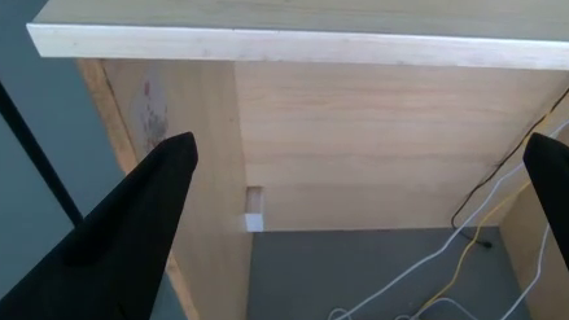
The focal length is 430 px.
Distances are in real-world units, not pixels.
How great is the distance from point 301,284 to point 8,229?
851 millimetres

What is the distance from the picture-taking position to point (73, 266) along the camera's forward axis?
86 mm

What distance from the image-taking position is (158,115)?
0.357 metres

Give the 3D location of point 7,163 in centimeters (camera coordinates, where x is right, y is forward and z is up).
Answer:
(-86.6, 143.2, -1.3)

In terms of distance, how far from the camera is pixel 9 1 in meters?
1.943

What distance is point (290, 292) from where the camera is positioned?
1093 millimetres

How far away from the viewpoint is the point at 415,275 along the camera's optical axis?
111.0cm

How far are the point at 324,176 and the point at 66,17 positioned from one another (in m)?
0.858

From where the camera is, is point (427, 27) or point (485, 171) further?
point (485, 171)

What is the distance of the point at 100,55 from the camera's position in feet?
0.682

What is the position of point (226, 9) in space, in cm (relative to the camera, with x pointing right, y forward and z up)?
(-2.8, 21.5, 7.4)

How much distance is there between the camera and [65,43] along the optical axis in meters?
0.205

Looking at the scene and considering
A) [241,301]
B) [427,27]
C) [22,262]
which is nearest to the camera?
[427,27]

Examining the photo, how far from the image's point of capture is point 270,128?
912 millimetres

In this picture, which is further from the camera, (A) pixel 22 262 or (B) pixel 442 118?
(A) pixel 22 262

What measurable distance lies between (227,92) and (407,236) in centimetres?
71.7

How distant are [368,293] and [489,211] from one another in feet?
1.384

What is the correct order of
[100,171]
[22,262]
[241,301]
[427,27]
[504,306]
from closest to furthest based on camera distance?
[427,27]
[241,301]
[504,306]
[22,262]
[100,171]

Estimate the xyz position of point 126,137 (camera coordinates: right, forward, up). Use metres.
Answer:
(-0.104, 0.294, 0.014)

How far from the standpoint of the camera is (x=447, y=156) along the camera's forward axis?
98.0 cm

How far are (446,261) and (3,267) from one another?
1.198 m

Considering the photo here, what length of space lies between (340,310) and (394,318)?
0.458 feet

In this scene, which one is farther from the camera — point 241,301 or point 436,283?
point 436,283
